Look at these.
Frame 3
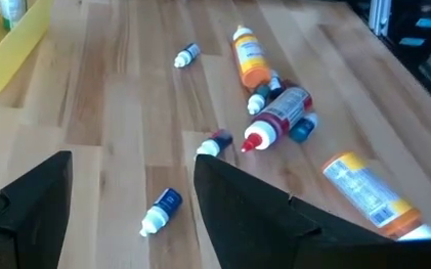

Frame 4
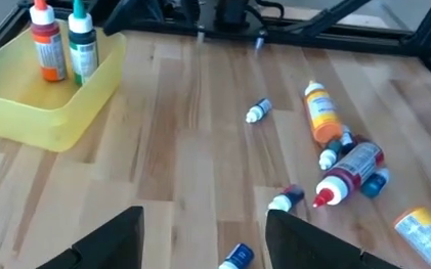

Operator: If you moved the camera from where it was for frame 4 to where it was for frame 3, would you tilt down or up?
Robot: Down
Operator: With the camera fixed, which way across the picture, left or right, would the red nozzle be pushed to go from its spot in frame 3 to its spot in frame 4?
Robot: Right
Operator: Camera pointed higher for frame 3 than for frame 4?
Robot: No
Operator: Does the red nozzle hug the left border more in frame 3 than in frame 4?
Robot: Yes
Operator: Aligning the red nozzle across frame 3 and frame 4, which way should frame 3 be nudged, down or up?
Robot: Down
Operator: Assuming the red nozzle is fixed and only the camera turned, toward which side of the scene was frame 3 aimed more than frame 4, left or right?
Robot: Right
